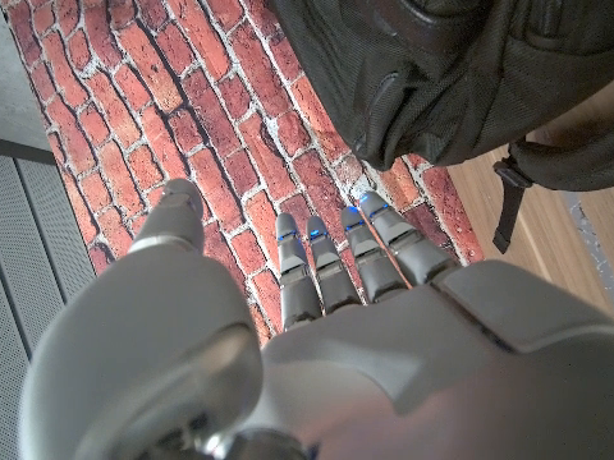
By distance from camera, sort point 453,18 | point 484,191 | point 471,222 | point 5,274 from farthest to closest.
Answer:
point 5,274 > point 471,222 > point 484,191 > point 453,18

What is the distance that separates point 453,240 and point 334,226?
0.231 m

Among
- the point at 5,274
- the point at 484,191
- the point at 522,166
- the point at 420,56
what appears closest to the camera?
the point at 420,56

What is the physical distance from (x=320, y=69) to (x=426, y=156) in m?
0.125

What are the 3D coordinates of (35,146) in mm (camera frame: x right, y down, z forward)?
(-1322, -373, 1379)

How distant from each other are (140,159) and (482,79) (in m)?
0.715

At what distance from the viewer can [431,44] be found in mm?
159

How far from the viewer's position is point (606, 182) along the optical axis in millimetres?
202

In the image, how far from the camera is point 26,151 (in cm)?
135.5

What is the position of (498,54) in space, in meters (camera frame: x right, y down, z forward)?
(0.089, -0.076, 0.136)

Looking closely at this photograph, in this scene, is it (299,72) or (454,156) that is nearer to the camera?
(454,156)

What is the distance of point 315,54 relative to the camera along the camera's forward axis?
0.271 m

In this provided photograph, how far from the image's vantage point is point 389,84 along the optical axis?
0.204 metres

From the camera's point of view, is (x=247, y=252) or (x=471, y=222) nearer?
(x=471, y=222)

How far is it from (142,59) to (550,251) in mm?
818

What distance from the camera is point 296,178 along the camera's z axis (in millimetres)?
607

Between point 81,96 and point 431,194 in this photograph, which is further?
point 81,96

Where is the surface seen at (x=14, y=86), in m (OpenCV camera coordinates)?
(-1.110, -0.501, 1.082)

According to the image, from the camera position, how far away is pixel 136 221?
67.0 centimetres

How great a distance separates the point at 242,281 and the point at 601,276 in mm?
563

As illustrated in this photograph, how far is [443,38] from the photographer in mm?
156

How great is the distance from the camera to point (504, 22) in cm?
12.4

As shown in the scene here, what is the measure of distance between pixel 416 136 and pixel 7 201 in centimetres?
167.5
